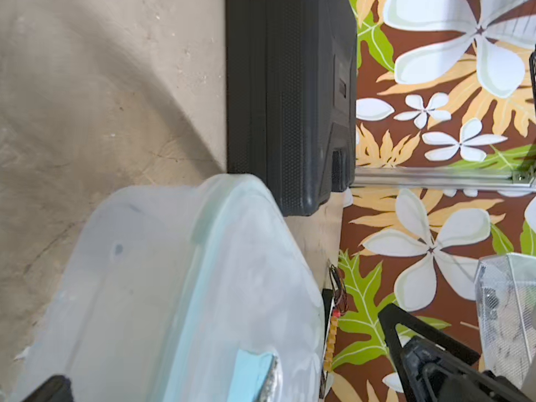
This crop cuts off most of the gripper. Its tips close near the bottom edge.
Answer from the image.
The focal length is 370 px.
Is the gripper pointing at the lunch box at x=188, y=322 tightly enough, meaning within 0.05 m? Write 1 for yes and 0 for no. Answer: 1
